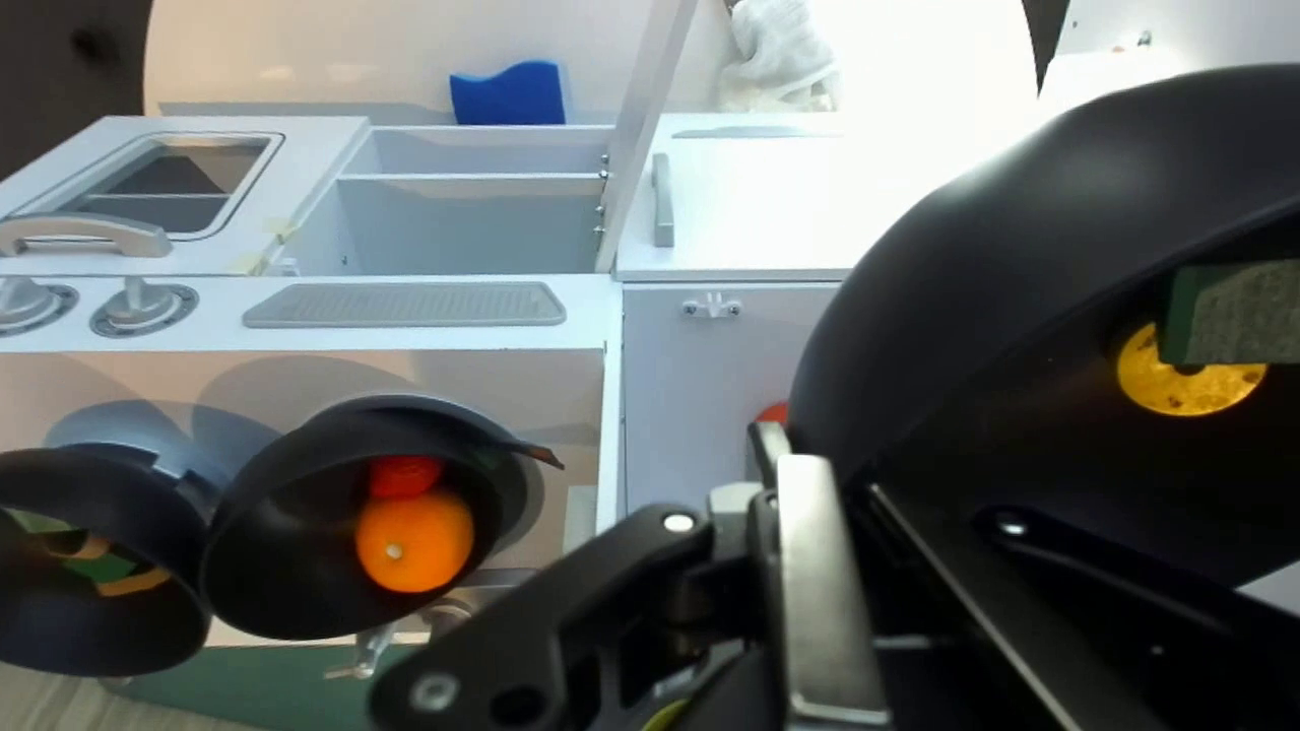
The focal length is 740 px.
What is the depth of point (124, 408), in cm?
44.3
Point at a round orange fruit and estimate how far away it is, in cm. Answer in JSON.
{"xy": [412, 529], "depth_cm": 46.5}
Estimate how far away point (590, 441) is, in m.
0.463
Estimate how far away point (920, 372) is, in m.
0.120
